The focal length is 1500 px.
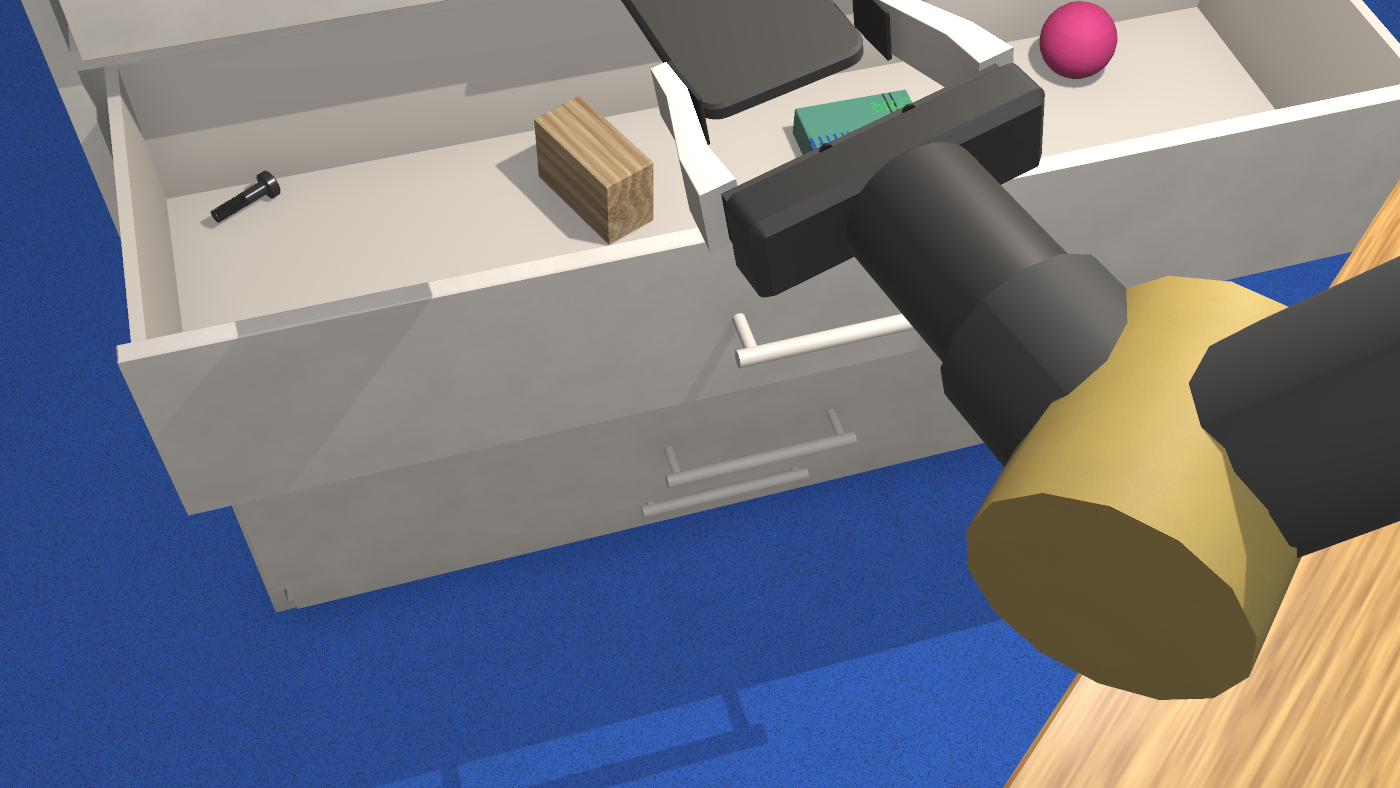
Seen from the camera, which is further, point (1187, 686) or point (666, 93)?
point (666, 93)

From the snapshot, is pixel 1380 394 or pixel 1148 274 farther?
pixel 1148 274

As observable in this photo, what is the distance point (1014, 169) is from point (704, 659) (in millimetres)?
935

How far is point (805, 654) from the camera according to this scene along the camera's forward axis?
141.6 centimetres

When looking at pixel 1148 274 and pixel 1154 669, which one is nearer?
pixel 1154 669

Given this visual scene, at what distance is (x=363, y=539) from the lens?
3.979ft

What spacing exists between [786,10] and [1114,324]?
0.713ft

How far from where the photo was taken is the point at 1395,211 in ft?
2.412

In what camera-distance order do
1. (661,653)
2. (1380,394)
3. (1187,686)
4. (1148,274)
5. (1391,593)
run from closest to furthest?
1. (1380,394)
2. (1187,686)
3. (1391,593)
4. (1148,274)
5. (661,653)

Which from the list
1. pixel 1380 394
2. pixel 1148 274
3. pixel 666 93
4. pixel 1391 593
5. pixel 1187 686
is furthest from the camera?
pixel 1148 274

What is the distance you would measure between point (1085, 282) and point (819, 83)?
0.705 metres

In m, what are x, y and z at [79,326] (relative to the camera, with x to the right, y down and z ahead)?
(-0.675, -0.073, 1.629)

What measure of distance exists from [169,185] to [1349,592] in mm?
791

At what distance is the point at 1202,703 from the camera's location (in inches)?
22.63

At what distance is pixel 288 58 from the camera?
3.210 feet

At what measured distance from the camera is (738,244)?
1.716 ft

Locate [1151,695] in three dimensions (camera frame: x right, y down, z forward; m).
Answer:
(0.132, 0.088, 0.438)

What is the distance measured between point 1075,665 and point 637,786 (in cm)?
93.9

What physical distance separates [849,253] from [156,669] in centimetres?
106.7

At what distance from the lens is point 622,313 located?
86.0 cm

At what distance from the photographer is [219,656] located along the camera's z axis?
4.588 feet

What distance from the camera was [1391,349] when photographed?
376 millimetres

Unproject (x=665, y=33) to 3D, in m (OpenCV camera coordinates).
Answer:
(-0.014, -0.143, 0.594)
